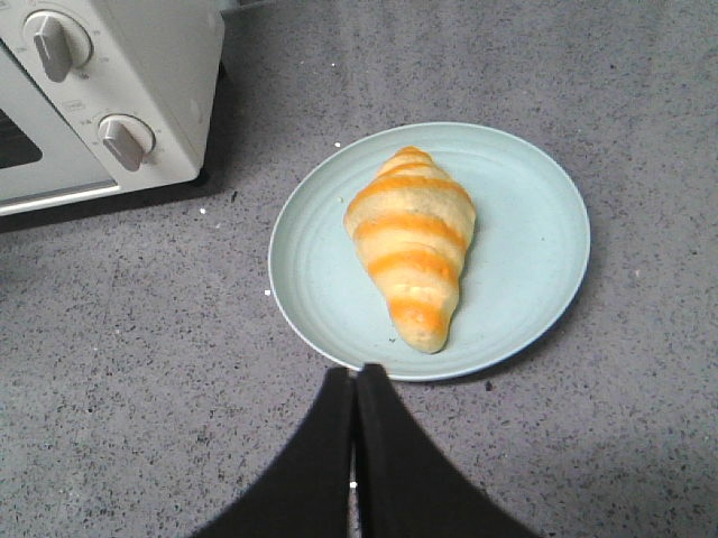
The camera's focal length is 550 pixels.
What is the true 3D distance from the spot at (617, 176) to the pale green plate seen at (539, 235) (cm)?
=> 7.5 cm
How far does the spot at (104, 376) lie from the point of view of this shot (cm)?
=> 36.5 cm
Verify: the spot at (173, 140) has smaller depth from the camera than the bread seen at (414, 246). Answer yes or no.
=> no
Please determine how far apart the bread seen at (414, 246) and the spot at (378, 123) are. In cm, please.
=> 17.2 cm
